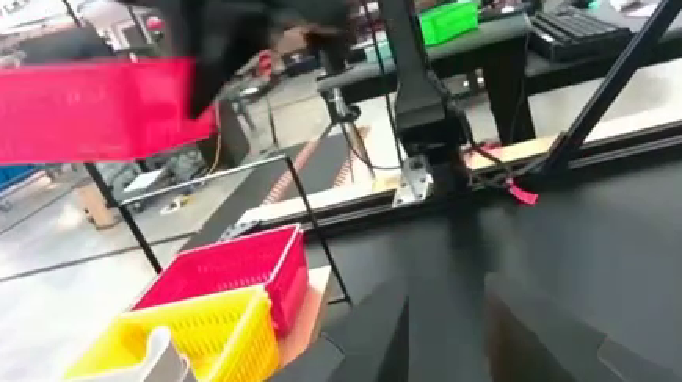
Prompt: When you look at this picture and think about how far things are from the camera, which would you say is nearer, the spot at (571,57) or the spot at (375,93)? Reply in plain English.
Response: The spot at (571,57), I think.

Prompt: What is the distance between the camera and the spot at (446,58)? Reply in plain English.
Response: Estimated at 97.9 centimeters.

Prompt: Camera-to-spot at (497,61) range? Reply in plain English.
Response: The spot at (497,61) sits about 97.0 centimeters away.

Prompt: The spot at (312,144) is how far from the camera? Reply in plain English.
Response: 392.1 centimeters.

Prompt: I want to know how far the spot at (375,93) is from the spot at (330,105). Reply in plain English.
Response: Close to 11.6 centimeters.

